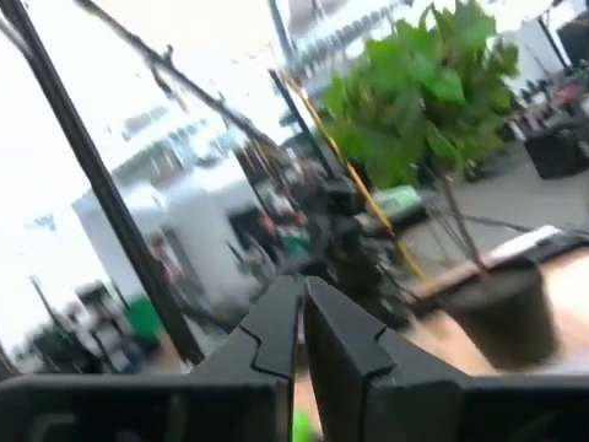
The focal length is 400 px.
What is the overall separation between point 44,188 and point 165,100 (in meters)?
1.548

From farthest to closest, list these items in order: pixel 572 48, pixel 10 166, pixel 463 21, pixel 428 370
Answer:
pixel 572 48 > pixel 10 166 > pixel 463 21 > pixel 428 370

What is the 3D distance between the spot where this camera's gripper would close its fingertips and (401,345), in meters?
0.044

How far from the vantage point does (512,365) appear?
0.473 metres

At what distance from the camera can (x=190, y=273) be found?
4.339 metres

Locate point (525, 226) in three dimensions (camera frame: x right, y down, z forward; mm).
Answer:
(1839, 46, 3304)

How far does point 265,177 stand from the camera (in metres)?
4.407

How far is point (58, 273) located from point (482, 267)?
422.3cm

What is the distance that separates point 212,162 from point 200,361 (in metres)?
3.804

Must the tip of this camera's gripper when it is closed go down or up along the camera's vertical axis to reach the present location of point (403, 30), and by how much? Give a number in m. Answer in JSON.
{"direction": "up", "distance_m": 0.212}

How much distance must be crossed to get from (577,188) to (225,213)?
3.326m

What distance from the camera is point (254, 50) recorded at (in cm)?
377.2

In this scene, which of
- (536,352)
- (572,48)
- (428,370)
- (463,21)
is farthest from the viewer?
(572,48)

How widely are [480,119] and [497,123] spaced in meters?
0.024

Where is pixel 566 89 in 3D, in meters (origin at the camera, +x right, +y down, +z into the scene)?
(2.620, -1.275, 4.036)

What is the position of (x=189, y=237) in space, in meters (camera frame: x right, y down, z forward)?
(-1.171, 0.185, 4.343)

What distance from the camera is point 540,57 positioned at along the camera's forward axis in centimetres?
409.9

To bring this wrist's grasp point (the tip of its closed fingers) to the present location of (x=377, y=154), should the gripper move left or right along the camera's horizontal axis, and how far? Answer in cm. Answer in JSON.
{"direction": "right", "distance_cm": 8.8}

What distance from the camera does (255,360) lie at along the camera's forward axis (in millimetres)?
62

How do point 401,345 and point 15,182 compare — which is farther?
point 15,182

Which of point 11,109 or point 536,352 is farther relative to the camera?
point 11,109

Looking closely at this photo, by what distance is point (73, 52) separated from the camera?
294.6 centimetres

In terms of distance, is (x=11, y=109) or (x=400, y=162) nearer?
(x=400, y=162)

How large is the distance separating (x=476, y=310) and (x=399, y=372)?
1.475 ft

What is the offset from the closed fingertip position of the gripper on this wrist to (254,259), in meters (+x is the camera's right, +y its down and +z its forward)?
(-0.456, 0.413, 4.309)

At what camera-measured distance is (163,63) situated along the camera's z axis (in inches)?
91.55

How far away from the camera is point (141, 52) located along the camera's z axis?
2.091m
